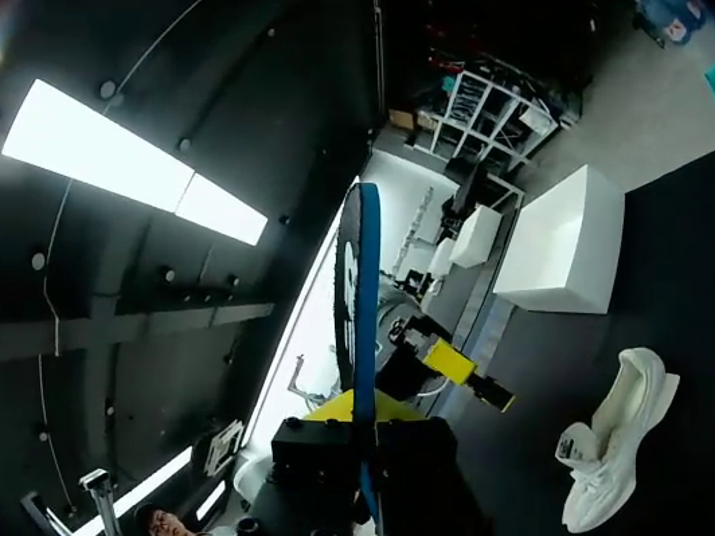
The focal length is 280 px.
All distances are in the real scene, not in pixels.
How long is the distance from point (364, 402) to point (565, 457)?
33.8cm

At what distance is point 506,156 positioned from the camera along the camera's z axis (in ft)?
13.779

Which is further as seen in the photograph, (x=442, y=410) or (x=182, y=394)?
(x=182, y=394)

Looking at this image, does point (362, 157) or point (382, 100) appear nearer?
point (382, 100)

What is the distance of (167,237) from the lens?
7.780ft

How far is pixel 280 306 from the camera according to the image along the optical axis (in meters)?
5.081

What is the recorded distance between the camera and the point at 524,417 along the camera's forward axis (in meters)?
0.526

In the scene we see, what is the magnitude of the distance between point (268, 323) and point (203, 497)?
3753 millimetres

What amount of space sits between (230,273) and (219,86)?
2648 millimetres

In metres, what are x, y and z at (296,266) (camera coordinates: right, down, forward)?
(-1.121, -0.032, 5.110)

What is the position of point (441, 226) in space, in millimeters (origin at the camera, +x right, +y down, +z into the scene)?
(1277, -648, 4160)

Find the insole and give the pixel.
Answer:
[359, 305]

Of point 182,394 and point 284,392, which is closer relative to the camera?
point 182,394

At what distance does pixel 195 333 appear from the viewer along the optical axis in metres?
3.540

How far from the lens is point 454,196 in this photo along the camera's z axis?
447.9 centimetres

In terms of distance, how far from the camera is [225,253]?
3.582 m

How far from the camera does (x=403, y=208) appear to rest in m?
5.005

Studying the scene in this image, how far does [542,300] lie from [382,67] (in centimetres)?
443.1
